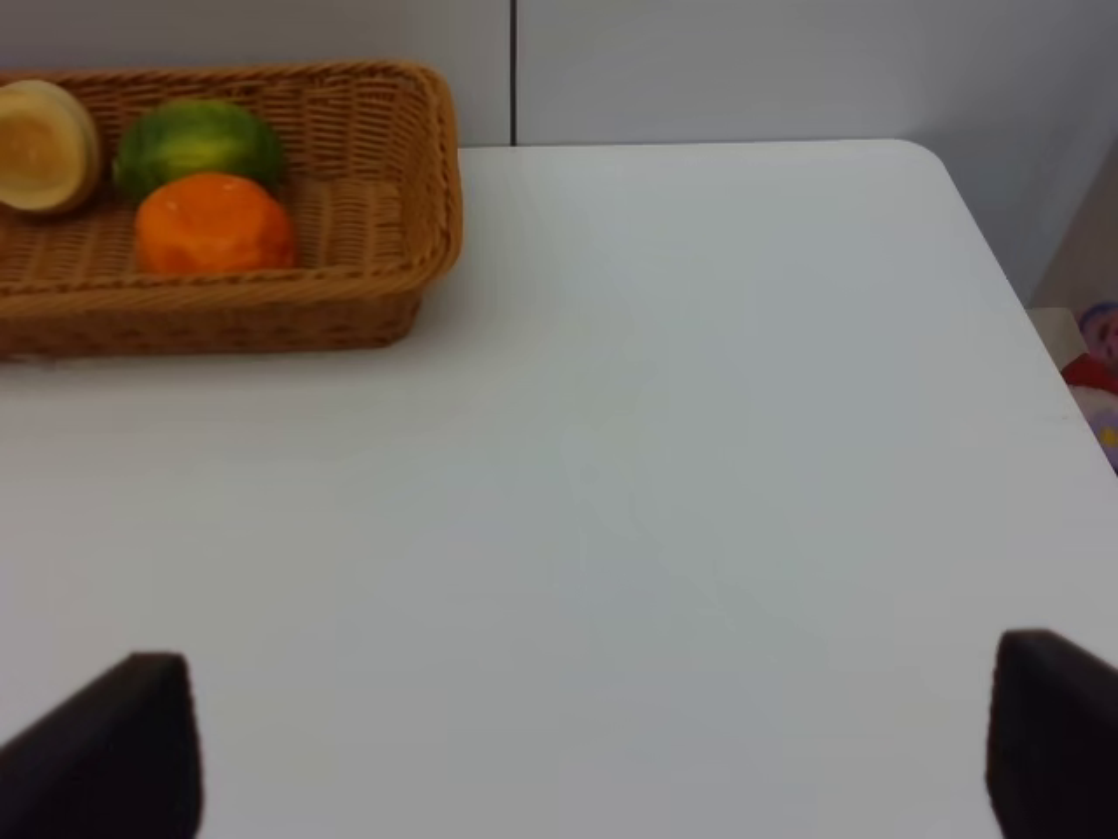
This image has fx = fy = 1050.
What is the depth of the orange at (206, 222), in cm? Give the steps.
Actual size ~ 7.0 cm
Edges: (137, 222), (290, 222)
Apparent size = 290 - 137 = 153 px
Distance = focal length * actual size / apparent size = 1050 * 7.0 / 153 = 48.0 cm
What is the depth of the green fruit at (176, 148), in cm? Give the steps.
Actual size ~ 8.2 cm
Edges: (117, 154), (278, 139)
Apparent size = sqrt((278 - 117)**2 + (154 - 139)**2) = 162 px
Distance = focal length * actual size / apparent size = 1050 * 8.2 / 162 = 53.1 cm
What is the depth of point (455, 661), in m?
0.42
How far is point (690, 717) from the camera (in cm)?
40.4
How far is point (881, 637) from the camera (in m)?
0.43
